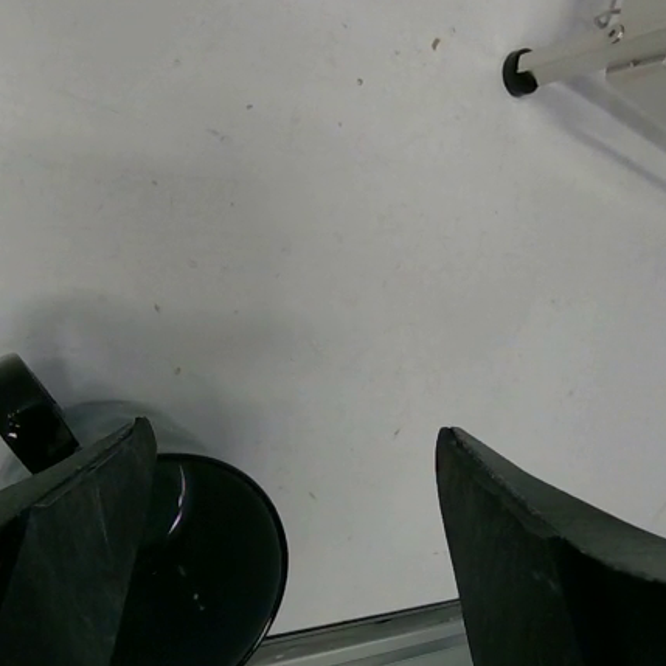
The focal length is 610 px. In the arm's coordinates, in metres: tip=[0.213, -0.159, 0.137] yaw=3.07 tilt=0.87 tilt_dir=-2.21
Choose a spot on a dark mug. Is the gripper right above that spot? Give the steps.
Dark mug: pixel (190, 623)
Where the gripper would land: (142, 358)
Error right in the picture ≈ -0.005 m (as if seen from straight overhead; perspective puts the point's pixel right of the landing spot)
Error up in the picture ≈ -0.085 m
Picture right, in the arm's axes = (cos(yaw), sin(yaw)) = (cos(3.07), sin(3.07)) = (-0.997, 0.072)
Picture up, in the arm's axes = (-sin(yaw), cos(yaw)) = (-0.072, -0.997)
Move = error right · picture right + error up · picture up = -0.005 · (-0.997, 0.072) + (-0.085) · (-0.072, -0.997) = (0.011, 0.084) m
New position = tip + move = (0.213, -0.159) + (0.011, 0.084) = (0.224, -0.075) m
Length of the move = √(0.011² + 0.084²) = 0.085 m
Lined up (within 0.02 m)? 0.085 ≥ 0.02, so no
